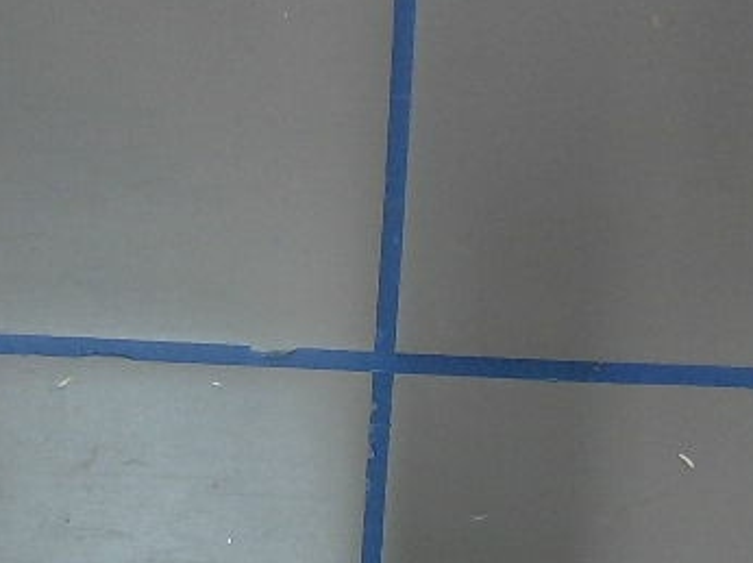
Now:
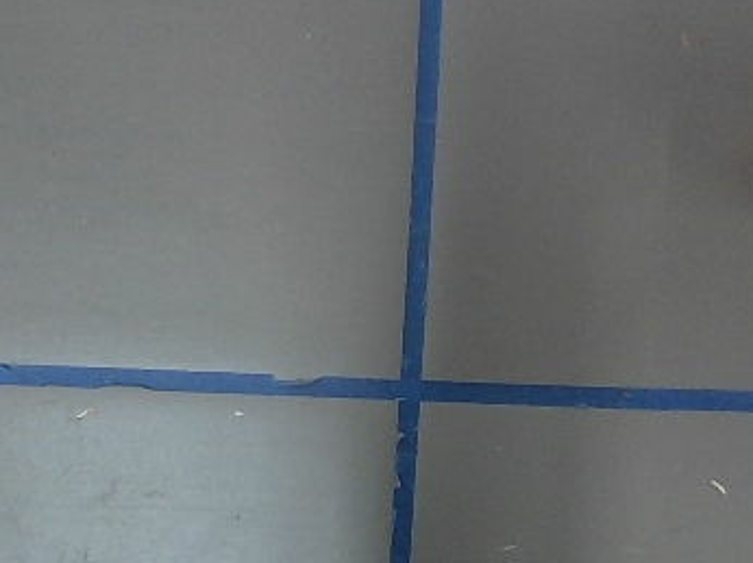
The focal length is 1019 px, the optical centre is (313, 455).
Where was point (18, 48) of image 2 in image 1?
[3, 24]
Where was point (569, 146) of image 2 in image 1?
[541, 124]
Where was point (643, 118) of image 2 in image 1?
[614, 96]
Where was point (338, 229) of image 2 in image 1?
[314, 203]
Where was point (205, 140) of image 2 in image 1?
[185, 115]
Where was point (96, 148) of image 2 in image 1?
[79, 123]
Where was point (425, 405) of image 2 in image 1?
[398, 377]
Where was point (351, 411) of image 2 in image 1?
[326, 382]
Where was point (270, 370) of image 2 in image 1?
[248, 341]
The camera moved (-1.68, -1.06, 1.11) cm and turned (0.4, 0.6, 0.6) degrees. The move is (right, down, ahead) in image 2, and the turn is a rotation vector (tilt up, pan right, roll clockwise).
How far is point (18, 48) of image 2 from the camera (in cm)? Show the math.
In image 1: (3, 24)
Lens distortion: small
With the camera's turn undone = (3, 24) rotated by (-0.4, -0.6, -0.6) degrees = (-12, 34)
Disparity in x = -12 - 18 = -30 px
Pixels from centre = -12 - 313 = -325 px
Depth = (focal length × move right - pixels from centre × move ahead) / disparity = (1019 × (-1.68) - (-325) × 1.11) / (-30) = (-1711.92 - (-360.75)) / (-30) = -1351.17 / (-30) = 45.0 cm
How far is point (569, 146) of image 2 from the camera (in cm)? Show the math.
In image 1: (541, 124)
Lens distortion: small
With the camera's turn undone = (541, 124) rotated by (-0.4, -0.6, -0.6) degrees = (526, 130)
Disparity in x = 526 - 569 = -43 px
Pixels from centre = 526 - 313 = 213 px
Depth = (focal length × move right - pixels from centre × move ahead) / disparity = (1019 × (-1.68) - 213 × 1.11) / (-43) = (-1711.92 - 236.43) / (-43) = -1948.35 / (-43) = 45.3 cm
